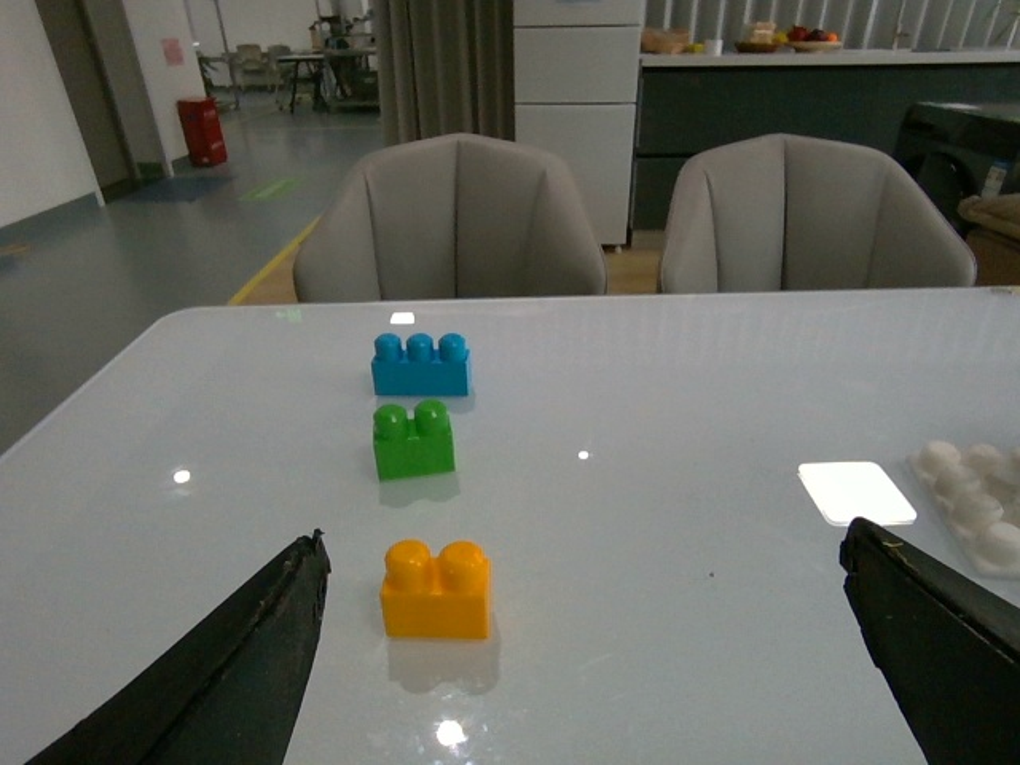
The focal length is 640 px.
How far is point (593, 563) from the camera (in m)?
0.44
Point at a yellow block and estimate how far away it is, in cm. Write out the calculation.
Pixel: (439, 592)
Edges: (381, 588), (490, 591)
Span in the image = sqrt((490 - 381)^2 + (591 - 588)^2) = 109 px
Physical span: about 6.3 cm
Depth = focal length * physical span / span in the image = 640 * 6.3 / 109 = 37.0 cm
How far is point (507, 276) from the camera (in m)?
1.03
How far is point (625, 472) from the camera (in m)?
0.54
